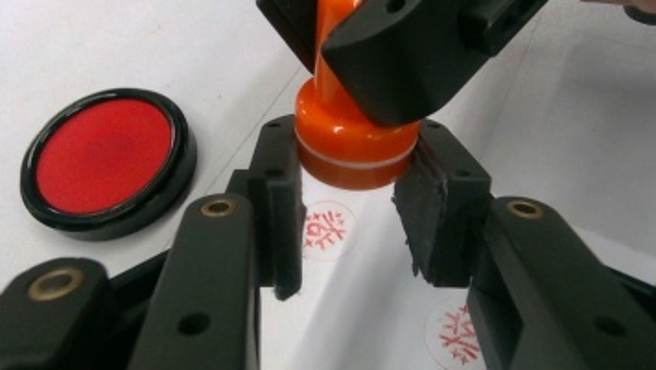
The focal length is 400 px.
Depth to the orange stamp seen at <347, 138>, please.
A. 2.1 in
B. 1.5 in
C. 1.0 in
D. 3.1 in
D. 3.1 in
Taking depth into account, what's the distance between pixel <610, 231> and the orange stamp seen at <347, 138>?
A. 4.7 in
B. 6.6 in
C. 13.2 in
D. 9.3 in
A. 4.7 in
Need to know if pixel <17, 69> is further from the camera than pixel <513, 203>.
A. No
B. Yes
B. Yes
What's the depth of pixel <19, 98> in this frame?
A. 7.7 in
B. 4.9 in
A. 7.7 in
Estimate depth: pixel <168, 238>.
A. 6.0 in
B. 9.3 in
A. 6.0 in
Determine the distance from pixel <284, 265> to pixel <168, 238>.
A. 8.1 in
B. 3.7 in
B. 3.7 in
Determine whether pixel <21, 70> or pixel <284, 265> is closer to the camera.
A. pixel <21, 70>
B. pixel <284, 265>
B. pixel <284, 265>
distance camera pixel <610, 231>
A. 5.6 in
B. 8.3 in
A. 5.6 in
